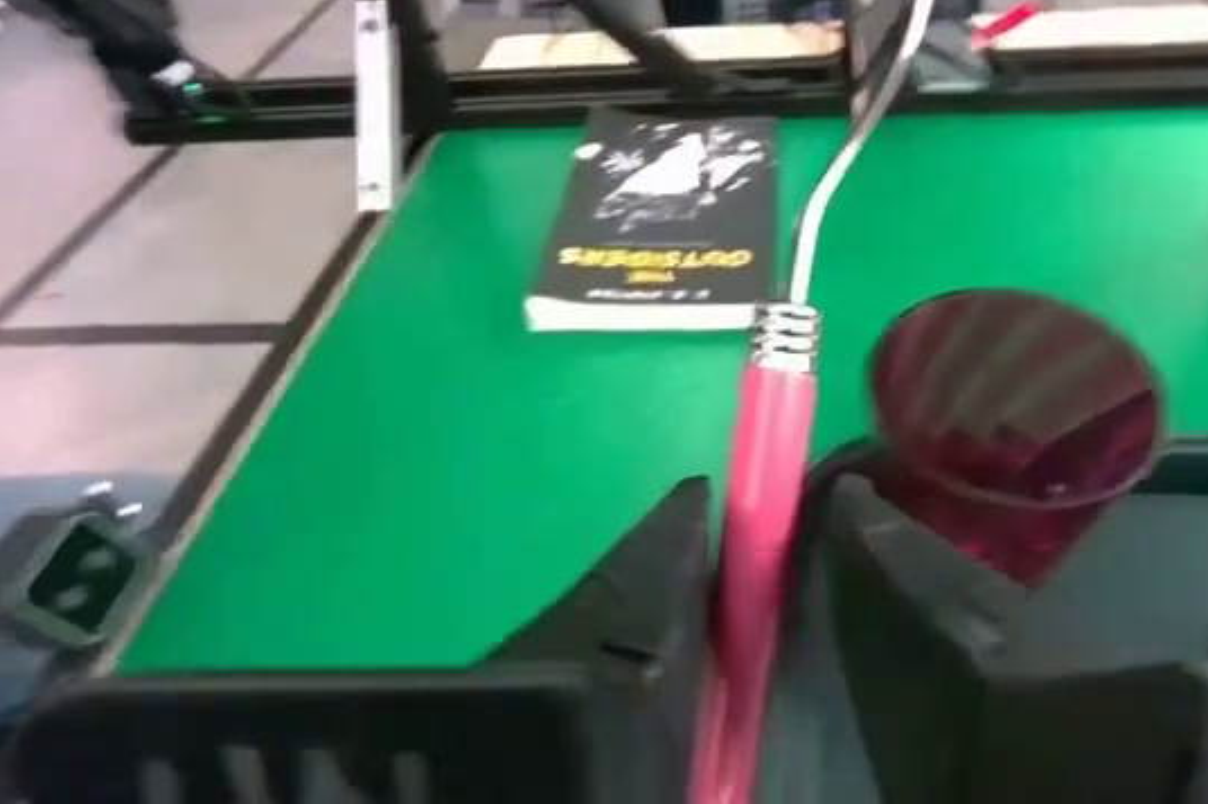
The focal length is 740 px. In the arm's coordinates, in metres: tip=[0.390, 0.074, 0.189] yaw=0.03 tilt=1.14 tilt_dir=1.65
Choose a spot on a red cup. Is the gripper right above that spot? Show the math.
Red cup: pixel (1017, 390)
Spot straight below the gripper: (786, 521)
Error right in the picture ≈ 0.091 m
Error up in the picture ≈ 0.131 m
Picture right, in the arm's axes = (cos(yaw), sin(yaw)) = (cos(0.03), sin(0.03)) = (1.000, 0.030)
Picture up, in the arm's axes = (-sin(yaw), cos(yaw)) = (-0.030, 1.000)
Move = error right * picture right + error up * picture up = 0.091 * (1.000, 0.030) + 0.131 * (-0.030, 1.000) = (0.087, 0.134) m
Target = tip + move = (0.390, 0.074) + (0.087, 0.134) = (0.477, 0.208) m
Length of the move = sqrt(0.087^2 + 0.134^2) = 0.160 m
Lined up (within 0.02 m)? 0.160 >= 0.02, so no
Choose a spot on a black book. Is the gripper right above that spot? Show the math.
Black book: pixel (656, 264)
Spot straight below the gripper: (786, 521)
Error right in the picture ≈ -0.065 m
Error up in the picture ≈ 0.308 m
Picture right, in the arm's axes = (cos(yaw), sin(yaw)) = (cos(0.03), sin(0.03)) = (1.000, 0.030)
Picture up, in the arm's axes = (-sin(yaw), cos(yaw)) = (-0.030, 1.000)
Move = error right * picture right + error up * picture up = -0.065 * (1.000, 0.030) + 0.308 * (-0.030, 1.000) = (-0.074, 0.306) m
Target = tip + move = (0.390, 0.074) + (-0.074, 0.306) = (0.316, 0.380) m
Length of the move = sqrt((-0.074)^2 + 0.306^2) = 0.315 m
Lined up (within 0.02 m)? 0.315 >= 0.02, so no
